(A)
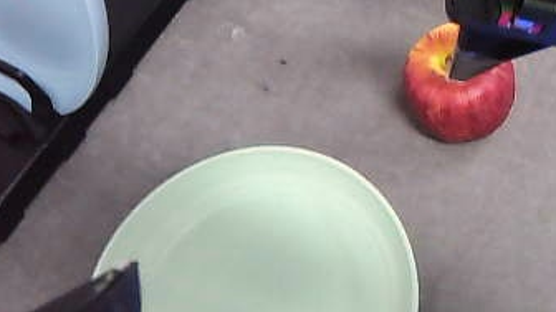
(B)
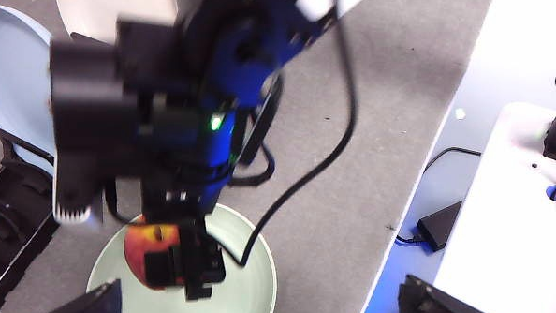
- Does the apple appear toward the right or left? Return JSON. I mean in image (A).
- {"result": "right"}
